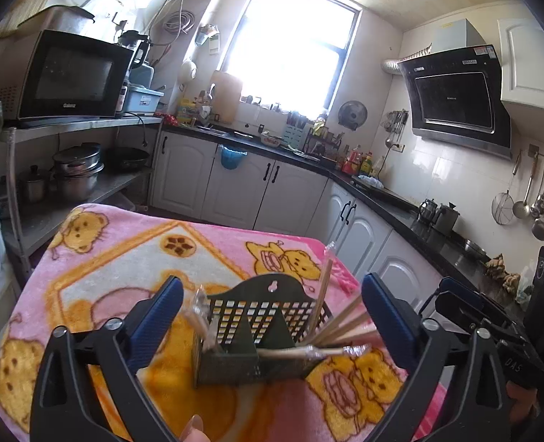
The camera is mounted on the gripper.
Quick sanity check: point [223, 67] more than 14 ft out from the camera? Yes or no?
No
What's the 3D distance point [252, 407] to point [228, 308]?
0.5 ft
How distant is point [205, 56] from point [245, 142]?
3.3 ft
